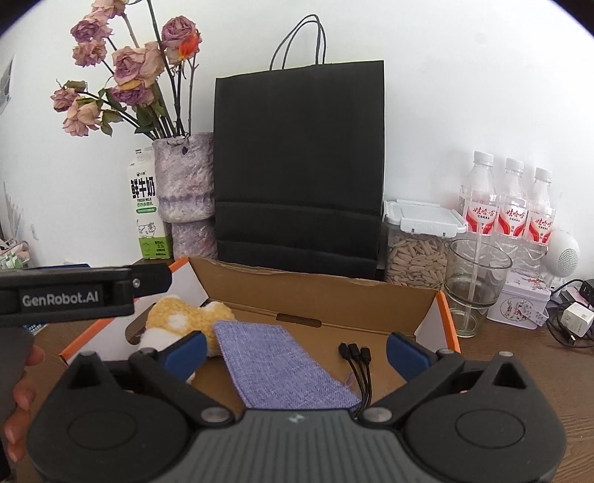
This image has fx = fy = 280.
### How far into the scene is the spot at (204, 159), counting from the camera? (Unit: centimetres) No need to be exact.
41 cm

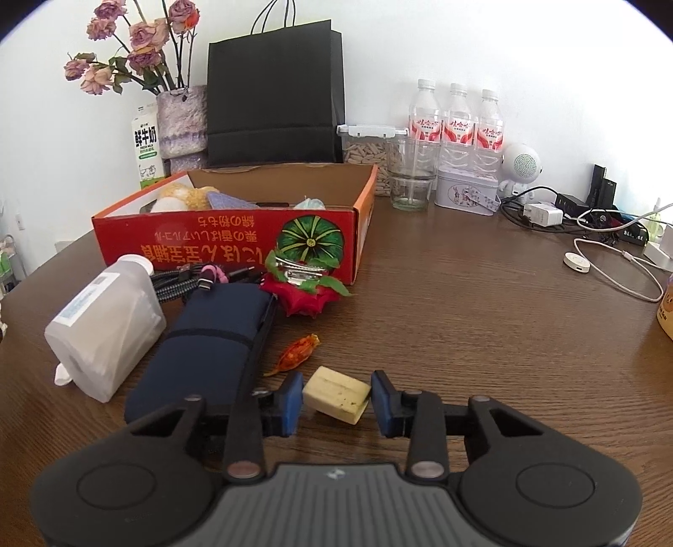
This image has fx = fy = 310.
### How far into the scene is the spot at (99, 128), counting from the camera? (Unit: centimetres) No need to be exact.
61 cm

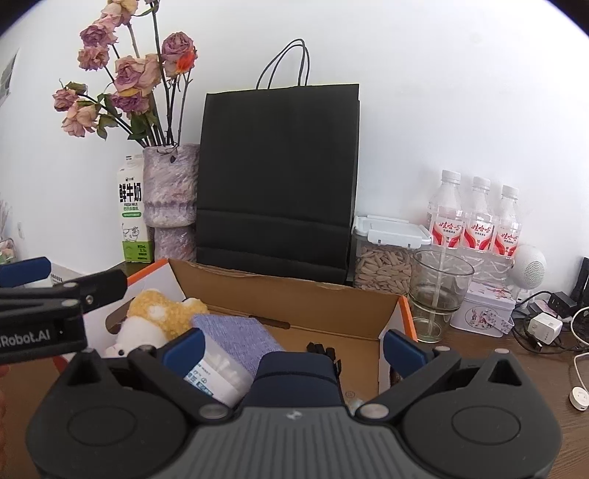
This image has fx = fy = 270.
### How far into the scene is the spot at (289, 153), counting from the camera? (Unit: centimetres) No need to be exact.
36 cm

